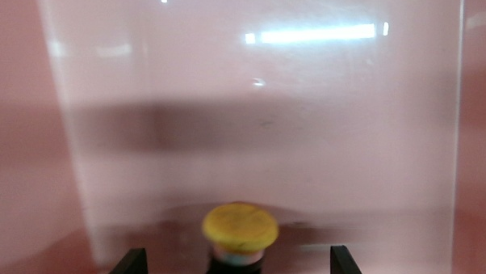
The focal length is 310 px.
Input: in gripper frame, up/down to the button at <239, 263>?
Output: 0.2 cm down.
Input: Could you estimate how far the button at <239, 263> is from the camera?
Options: 7.9 cm | 16.0 cm
Output: 16.0 cm
